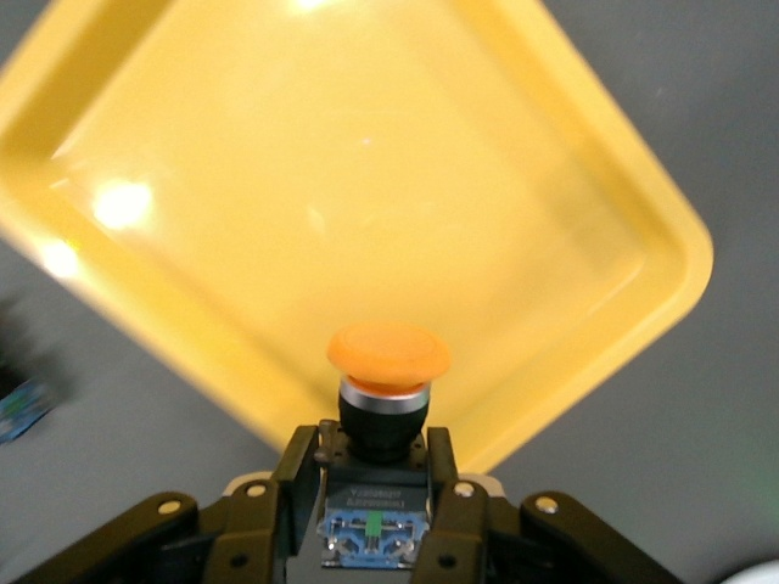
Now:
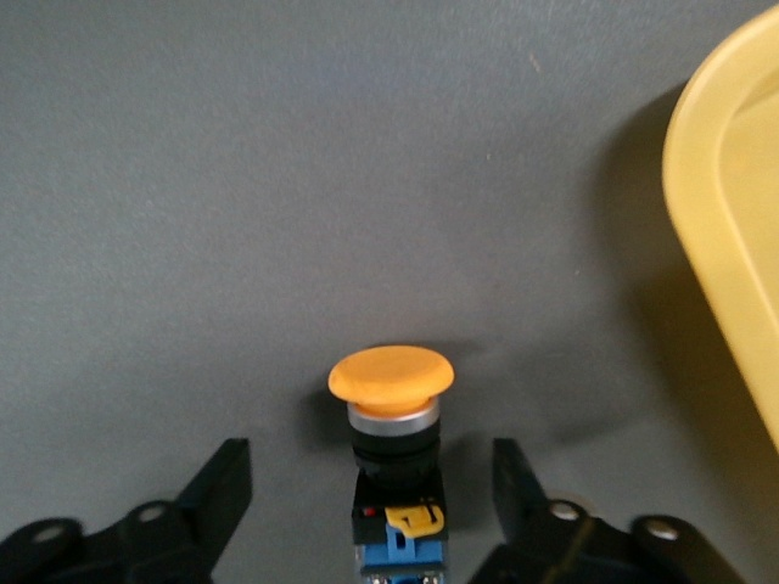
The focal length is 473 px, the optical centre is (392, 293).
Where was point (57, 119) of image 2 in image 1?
out of view
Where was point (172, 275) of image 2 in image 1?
out of view
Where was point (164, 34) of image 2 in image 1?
out of view
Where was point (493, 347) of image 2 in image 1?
[18, 300]
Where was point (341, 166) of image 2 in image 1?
out of view
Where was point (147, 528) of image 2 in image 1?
on the gripper
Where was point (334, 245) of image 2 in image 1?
out of view
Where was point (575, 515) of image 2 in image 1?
on the gripper
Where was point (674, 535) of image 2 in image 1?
on the gripper
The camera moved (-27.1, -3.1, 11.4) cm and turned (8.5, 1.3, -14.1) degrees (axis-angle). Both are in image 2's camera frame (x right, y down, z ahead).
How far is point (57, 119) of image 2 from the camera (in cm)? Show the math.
In image 1: out of view, so can't triangulate
Depth ~ 15.4 cm
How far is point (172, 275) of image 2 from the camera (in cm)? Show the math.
In image 1: out of view, so can't triangulate
Depth ~ 16.3 cm
